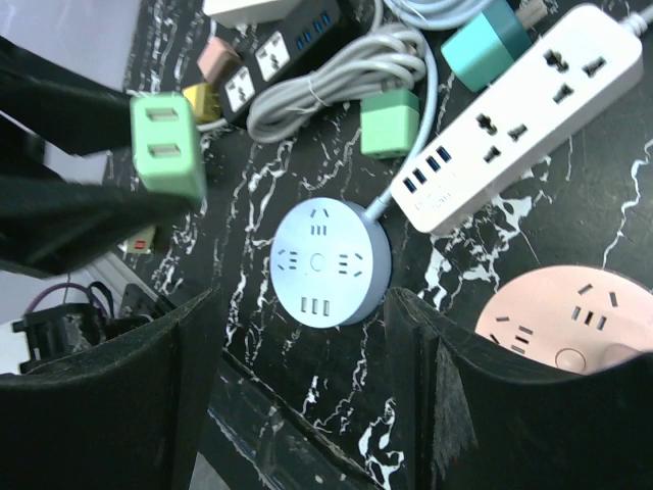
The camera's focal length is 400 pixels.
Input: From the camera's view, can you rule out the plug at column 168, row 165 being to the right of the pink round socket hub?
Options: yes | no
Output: yes
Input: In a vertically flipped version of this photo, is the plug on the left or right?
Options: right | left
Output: left
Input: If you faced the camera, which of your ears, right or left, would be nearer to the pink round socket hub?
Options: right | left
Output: left
